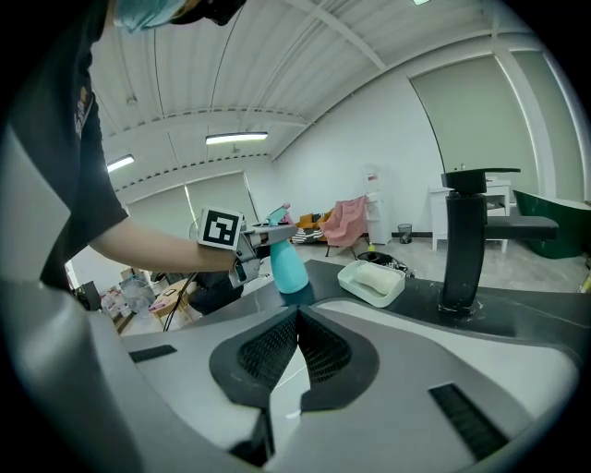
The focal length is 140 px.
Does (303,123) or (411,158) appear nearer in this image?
(411,158)

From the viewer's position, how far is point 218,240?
0.210 metres

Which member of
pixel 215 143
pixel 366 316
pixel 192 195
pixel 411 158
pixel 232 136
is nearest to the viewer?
pixel 366 316

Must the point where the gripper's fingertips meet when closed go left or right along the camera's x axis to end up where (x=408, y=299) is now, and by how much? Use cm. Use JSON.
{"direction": "right", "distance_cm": 20.1}

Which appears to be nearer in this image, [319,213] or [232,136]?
[232,136]

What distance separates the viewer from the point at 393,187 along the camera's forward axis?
2.010m

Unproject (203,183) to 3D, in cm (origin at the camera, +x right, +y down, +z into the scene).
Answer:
(-265.5, -151.9, 336.3)

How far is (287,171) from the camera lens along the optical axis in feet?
13.177

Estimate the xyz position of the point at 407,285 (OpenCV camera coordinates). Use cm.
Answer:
(21.5, 9.5, 22.3)

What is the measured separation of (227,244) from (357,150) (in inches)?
114.27

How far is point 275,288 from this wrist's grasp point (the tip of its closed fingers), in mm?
293

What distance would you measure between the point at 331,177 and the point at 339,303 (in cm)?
312.9

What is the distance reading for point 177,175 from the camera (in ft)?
9.402

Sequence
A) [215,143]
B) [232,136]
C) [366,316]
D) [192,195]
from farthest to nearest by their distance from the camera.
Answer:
[192,195] > [215,143] > [232,136] > [366,316]

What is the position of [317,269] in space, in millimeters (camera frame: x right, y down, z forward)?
(61, 101, 428)

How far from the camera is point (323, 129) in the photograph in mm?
2606

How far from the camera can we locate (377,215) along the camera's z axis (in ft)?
6.792

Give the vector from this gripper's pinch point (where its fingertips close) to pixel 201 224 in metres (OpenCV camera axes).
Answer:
(-0.144, -0.074, 0.087)

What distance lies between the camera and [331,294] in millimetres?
293

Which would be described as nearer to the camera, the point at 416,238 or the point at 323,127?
the point at 416,238

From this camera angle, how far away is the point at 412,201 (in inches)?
72.54

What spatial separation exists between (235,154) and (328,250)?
142.40 inches

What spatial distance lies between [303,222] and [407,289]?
12.576ft

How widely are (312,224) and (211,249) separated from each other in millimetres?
3265

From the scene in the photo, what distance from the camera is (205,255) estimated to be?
0.215 meters

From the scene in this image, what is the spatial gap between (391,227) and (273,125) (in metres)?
3.309

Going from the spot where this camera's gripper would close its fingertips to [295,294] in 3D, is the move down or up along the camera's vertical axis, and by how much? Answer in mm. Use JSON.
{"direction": "down", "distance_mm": 90}
